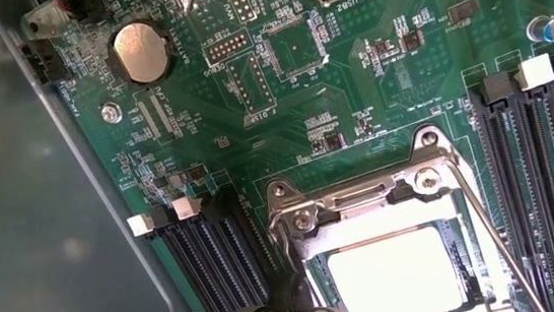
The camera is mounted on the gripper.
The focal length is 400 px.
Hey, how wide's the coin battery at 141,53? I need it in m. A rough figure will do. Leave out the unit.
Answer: 0.02
